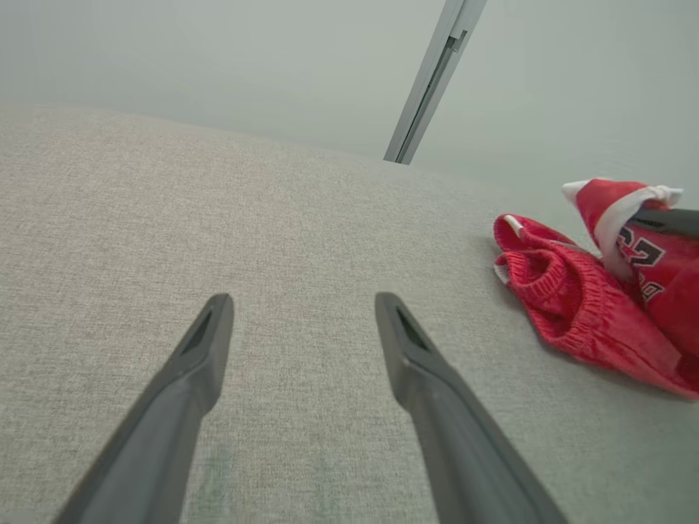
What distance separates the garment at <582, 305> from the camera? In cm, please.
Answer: 25 cm
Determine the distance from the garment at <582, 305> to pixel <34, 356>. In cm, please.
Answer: 32 cm
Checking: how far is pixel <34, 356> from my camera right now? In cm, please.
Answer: 15 cm
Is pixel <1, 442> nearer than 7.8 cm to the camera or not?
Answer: no
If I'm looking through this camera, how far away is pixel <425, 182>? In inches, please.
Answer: 17 in
